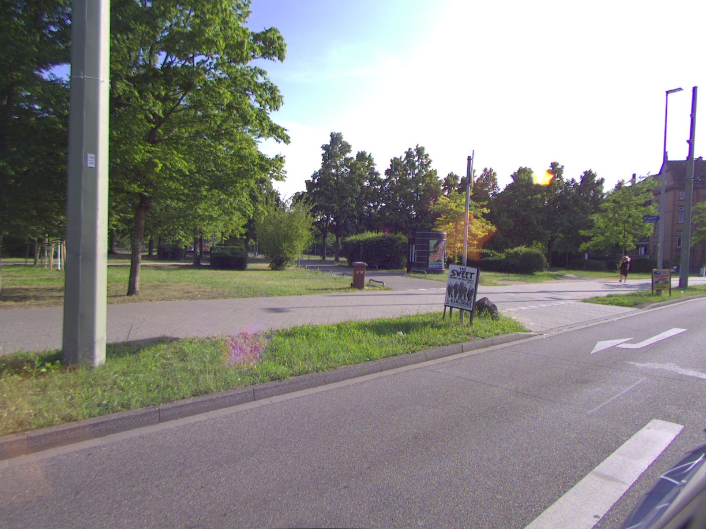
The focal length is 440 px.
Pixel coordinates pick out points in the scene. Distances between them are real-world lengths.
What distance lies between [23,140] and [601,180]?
63056 mm

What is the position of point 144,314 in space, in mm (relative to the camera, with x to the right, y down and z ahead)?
(-3875, 894, 7887)

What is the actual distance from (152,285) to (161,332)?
781 cm

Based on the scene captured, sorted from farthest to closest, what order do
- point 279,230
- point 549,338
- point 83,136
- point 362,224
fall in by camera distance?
1. point 362,224
2. point 279,230
3. point 549,338
4. point 83,136

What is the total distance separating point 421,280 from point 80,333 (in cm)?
1702

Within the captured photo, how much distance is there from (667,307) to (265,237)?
20.7 m

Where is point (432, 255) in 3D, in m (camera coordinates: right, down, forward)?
(4.90, -0.58, 27.73)

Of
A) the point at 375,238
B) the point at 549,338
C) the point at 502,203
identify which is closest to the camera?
the point at 549,338

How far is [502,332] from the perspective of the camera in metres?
8.71

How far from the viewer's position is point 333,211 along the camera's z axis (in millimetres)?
44995

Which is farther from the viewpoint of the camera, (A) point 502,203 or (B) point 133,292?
(A) point 502,203

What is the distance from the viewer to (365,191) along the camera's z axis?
162ft

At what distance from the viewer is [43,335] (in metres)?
5.97

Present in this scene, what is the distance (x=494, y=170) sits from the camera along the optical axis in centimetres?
5501

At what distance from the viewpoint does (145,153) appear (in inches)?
382

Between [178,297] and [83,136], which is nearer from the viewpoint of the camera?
[83,136]

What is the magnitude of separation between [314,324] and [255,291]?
18.1 ft

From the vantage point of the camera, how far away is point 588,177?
192 ft

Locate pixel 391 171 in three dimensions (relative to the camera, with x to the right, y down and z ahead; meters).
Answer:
(4.88, -11.42, 56.43)

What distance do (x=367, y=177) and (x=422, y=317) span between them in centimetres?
4714

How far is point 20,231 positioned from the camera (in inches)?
340

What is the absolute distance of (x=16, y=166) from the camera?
7.99m

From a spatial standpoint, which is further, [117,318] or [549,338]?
[549,338]
